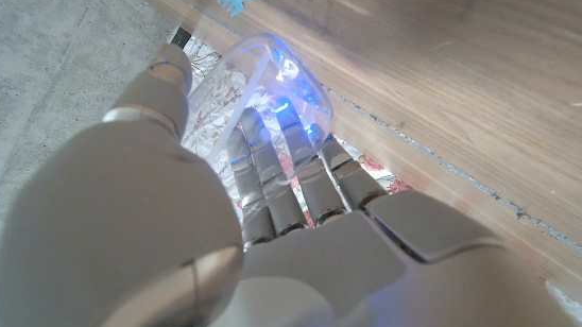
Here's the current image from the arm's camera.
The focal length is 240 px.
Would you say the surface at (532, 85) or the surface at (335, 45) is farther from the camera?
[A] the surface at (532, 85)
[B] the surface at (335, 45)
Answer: [B] the surface at (335, 45)
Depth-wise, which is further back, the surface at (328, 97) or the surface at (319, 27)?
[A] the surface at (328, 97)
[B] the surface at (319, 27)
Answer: [A] the surface at (328, 97)
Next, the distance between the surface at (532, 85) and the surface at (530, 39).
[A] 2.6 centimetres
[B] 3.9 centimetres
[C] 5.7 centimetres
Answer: [A] 2.6 centimetres
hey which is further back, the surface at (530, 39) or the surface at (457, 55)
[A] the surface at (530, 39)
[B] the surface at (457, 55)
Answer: [B] the surface at (457, 55)
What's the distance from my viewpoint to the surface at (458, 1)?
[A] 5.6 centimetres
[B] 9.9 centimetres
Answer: [B] 9.9 centimetres
